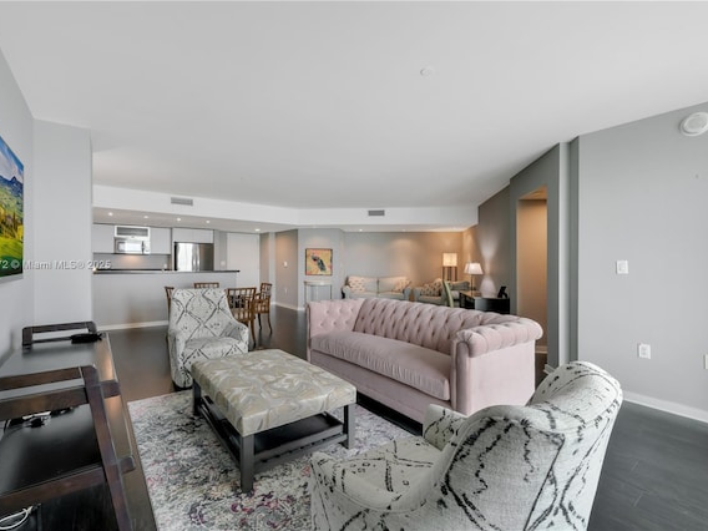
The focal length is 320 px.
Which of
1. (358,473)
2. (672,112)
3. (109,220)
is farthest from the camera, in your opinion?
(109,220)

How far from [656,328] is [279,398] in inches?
131

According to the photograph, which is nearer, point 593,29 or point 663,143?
point 593,29

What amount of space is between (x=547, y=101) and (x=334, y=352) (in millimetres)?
2890

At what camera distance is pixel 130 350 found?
448 centimetres

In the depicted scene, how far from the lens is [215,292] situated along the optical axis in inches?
148

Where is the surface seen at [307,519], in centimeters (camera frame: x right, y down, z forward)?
(-24, 127, 159)

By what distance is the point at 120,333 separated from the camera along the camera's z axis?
558 cm

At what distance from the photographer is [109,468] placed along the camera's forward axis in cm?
123

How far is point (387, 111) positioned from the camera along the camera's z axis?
2.70m

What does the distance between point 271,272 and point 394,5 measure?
8.66 meters

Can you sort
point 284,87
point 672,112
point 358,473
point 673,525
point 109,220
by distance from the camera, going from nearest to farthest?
point 358,473, point 673,525, point 284,87, point 672,112, point 109,220

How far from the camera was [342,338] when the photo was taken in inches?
129

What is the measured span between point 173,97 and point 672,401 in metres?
4.87

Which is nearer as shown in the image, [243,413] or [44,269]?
[243,413]

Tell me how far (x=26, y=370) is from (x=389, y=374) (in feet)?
7.19

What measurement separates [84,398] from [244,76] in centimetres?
206

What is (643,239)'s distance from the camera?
2.97 meters

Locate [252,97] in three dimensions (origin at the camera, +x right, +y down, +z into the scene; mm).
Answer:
(-786, -1294, 2447)

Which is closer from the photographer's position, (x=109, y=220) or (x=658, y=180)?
(x=658, y=180)

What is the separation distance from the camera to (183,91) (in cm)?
234

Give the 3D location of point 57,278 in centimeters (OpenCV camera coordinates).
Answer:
(-250, 11, 265)

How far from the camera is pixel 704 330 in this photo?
8.81 ft
